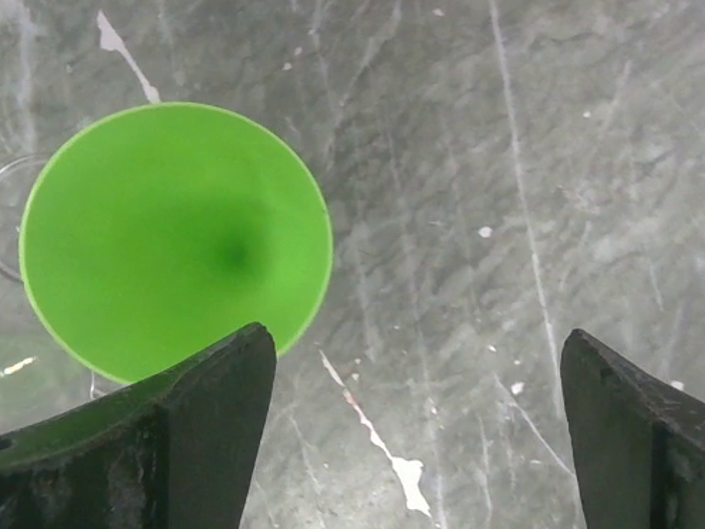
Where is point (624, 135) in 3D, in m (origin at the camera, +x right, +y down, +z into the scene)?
(0.170, -0.080, 0.362)

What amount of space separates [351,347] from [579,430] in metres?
0.234

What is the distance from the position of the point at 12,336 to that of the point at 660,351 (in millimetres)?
367

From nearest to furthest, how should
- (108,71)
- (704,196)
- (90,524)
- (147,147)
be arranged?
(90,524), (147,147), (108,71), (704,196)

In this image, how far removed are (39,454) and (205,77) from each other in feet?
0.980

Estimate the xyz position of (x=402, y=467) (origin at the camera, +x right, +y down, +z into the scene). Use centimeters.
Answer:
(3.0, 11.7, 35.3)

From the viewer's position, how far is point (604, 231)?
361 mm

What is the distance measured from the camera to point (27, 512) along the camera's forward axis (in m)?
0.066

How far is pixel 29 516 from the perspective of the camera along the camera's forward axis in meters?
0.066

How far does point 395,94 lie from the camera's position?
35.3 cm

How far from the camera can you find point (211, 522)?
0.113m

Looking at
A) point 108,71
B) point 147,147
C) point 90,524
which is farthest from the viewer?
point 108,71

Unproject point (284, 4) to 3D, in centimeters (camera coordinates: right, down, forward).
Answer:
(-3.6, -14.4, 34.9)

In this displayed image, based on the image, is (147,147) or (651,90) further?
(651,90)

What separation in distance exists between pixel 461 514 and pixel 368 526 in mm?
54

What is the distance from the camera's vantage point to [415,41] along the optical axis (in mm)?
354

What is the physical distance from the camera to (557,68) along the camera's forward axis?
1.179 ft

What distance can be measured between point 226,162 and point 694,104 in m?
0.308

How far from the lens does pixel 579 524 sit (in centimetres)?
36.0

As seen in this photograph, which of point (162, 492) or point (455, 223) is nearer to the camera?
point (162, 492)

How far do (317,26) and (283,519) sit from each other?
0.905 feet

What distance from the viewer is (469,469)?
0.355 metres
